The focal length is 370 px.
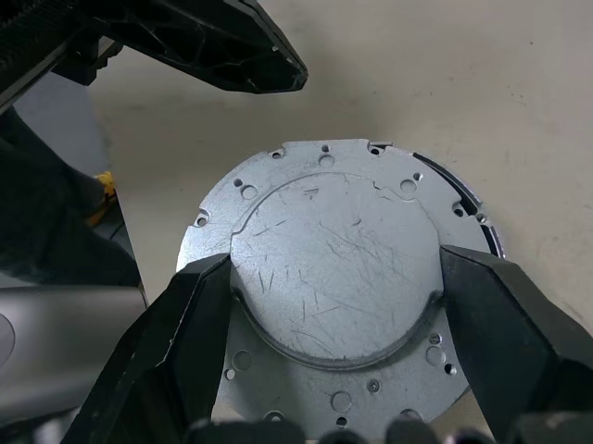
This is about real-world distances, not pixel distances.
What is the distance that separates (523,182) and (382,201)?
81 mm

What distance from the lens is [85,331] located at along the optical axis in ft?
0.869

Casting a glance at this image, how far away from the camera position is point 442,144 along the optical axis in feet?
0.510

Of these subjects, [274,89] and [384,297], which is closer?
[384,297]

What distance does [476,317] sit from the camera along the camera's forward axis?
0.078 metres

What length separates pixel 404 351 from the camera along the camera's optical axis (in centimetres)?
9.0

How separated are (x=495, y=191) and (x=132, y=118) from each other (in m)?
0.163

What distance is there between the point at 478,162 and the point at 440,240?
0.071 metres

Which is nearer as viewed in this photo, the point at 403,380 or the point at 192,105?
the point at 403,380

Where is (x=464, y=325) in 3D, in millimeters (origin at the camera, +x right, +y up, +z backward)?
(40, -24, -83)

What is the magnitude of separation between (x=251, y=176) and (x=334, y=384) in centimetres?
6.2

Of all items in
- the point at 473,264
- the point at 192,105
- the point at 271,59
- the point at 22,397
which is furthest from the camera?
the point at 22,397

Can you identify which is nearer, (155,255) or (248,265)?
(248,265)

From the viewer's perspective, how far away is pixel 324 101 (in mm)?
168

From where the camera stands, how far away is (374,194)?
0.337 feet

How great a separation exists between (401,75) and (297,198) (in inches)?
3.98

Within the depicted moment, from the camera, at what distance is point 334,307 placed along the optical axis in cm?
9.2

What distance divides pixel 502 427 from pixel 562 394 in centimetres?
1.7

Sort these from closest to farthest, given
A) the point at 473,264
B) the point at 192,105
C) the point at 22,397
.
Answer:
1. the point at 473,264
2. the point at 192,105
3. the point at 22,397

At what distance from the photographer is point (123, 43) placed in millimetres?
111

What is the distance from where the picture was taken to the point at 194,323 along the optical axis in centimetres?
6.9

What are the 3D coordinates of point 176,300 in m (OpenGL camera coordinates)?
(-0.023, -0.016, -0.071)

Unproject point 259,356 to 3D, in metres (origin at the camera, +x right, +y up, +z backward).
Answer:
(-0.008, -0.035, -0.093)
